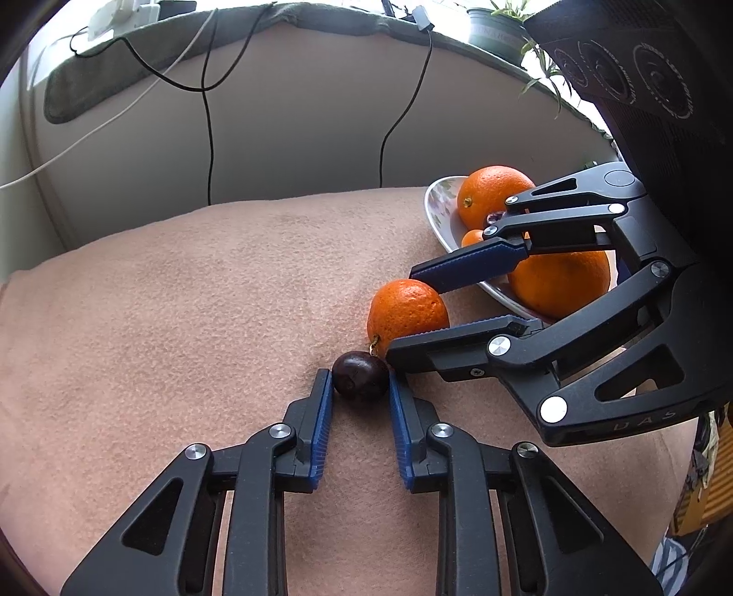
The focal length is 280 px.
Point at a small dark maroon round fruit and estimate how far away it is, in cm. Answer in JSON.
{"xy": [360, 375], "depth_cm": 11.3}
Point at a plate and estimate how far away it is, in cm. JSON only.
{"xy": [441, 193], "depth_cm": 20.8}
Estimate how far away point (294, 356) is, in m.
0.13
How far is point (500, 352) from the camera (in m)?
0.08
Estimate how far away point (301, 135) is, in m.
0.30
